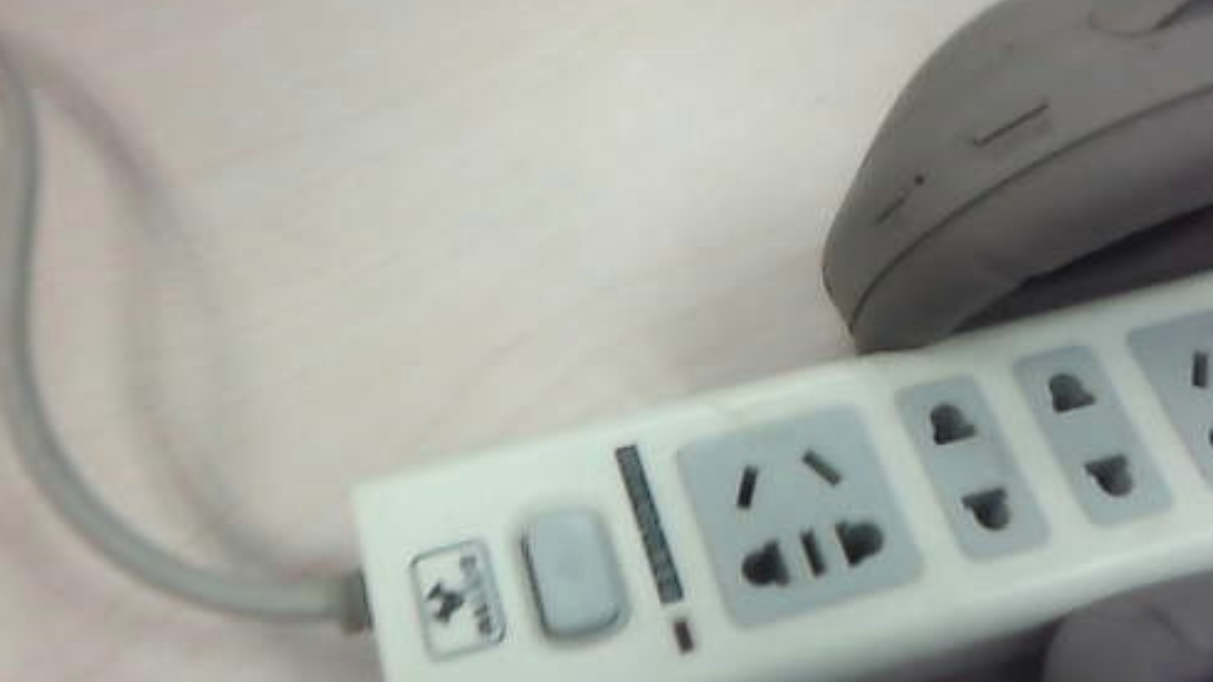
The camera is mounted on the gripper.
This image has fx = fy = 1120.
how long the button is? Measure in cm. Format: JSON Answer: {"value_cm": 2.2}
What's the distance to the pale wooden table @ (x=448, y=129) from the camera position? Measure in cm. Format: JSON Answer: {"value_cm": 26.8}
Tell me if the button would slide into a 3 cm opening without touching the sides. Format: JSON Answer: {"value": true}
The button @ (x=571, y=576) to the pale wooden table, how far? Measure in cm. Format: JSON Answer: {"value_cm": 13.4}
